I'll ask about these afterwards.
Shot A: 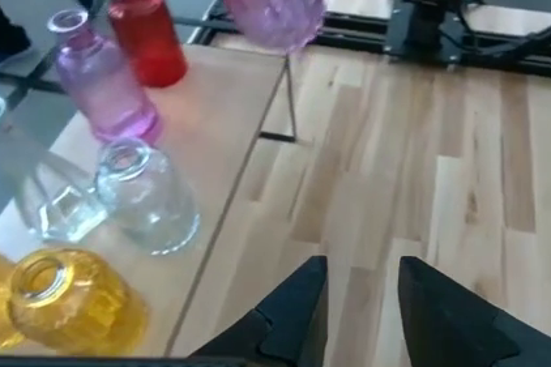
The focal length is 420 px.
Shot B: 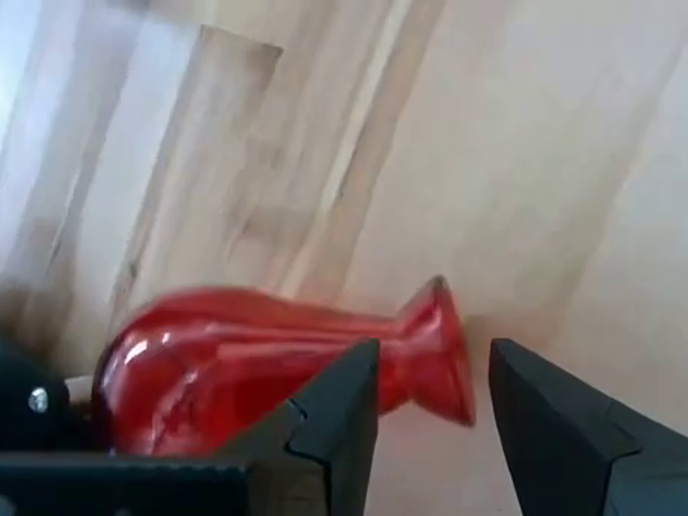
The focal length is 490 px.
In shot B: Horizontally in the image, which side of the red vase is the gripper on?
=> right
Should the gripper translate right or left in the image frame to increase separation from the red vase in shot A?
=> right
